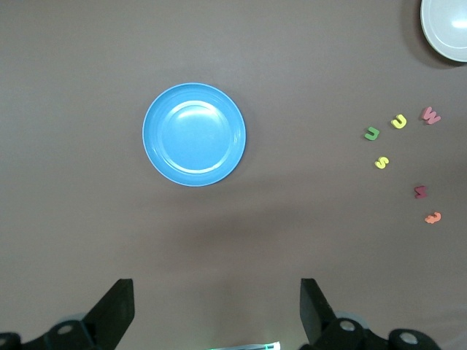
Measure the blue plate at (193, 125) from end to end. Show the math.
Real span ~ 19.8 cm
Edge pixels: (194, 83), (194, 186)
Span in pixels = 186 - 83 = 103 px
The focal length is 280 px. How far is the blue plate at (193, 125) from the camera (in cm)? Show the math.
Depth = focal length * real span / span in pixels = 280 * 19.8 / 103 = 53.8 cm
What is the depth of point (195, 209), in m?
0.597
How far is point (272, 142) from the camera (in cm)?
57.1
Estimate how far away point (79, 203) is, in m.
0.591
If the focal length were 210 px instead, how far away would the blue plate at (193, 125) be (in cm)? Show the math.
Depth = focal length * real span / span in pixels = 210 * 19.8 / 103 = 40.4 cm
